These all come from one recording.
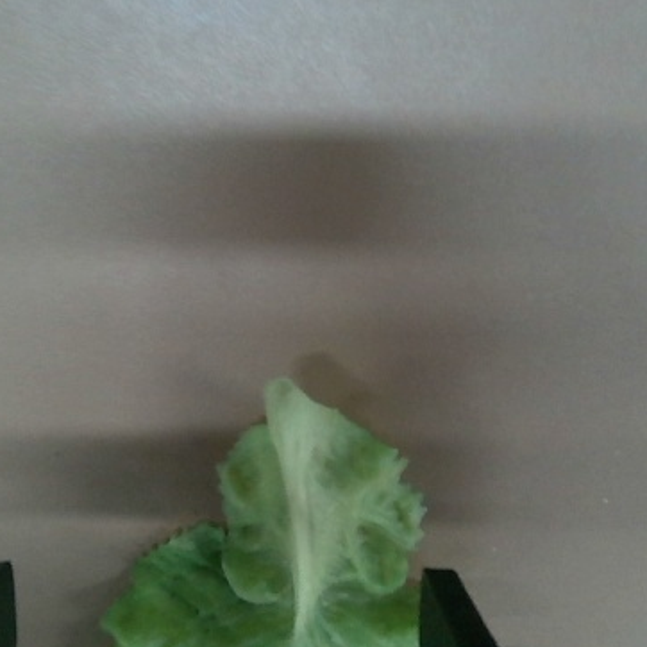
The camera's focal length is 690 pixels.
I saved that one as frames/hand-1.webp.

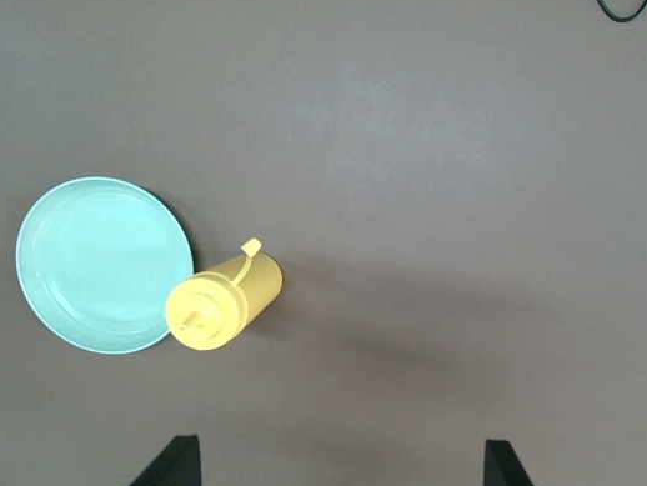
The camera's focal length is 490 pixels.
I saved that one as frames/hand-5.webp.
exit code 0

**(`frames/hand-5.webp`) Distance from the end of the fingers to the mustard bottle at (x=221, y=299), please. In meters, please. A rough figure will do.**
0.26 metres

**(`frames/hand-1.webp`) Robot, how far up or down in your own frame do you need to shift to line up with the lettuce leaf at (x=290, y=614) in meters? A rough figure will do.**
0.03 metres down

